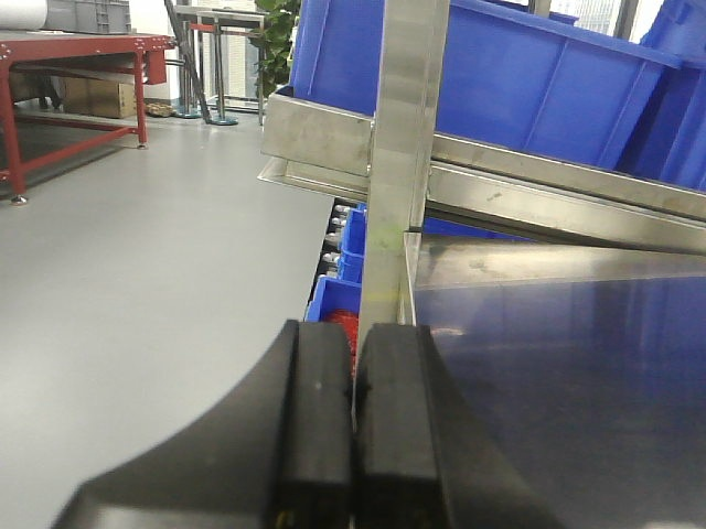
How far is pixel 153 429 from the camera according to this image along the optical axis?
1404 mm

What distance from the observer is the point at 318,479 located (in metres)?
0.074

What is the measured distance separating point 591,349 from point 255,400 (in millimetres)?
375

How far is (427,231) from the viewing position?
0.699m

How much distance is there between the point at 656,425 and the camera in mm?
328

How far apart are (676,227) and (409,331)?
0.617 m

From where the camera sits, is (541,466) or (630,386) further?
(630,386)

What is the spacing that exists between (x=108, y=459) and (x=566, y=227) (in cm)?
120.3

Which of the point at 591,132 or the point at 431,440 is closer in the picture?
the point at 431,440

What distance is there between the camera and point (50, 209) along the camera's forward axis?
2659mm

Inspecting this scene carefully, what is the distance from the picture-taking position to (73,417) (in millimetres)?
1391

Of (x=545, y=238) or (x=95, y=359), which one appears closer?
(x=545, y=238)

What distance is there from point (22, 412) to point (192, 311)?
2.058 feet

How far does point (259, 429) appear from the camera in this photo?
77 mm

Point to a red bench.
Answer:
[66, 77]

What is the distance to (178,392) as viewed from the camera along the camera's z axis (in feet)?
4.936

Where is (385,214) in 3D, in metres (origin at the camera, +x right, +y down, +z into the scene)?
(0.051, -0.029, 0.609)

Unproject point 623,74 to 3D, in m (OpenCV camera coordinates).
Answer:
(0.347, -0.203, 0.674)
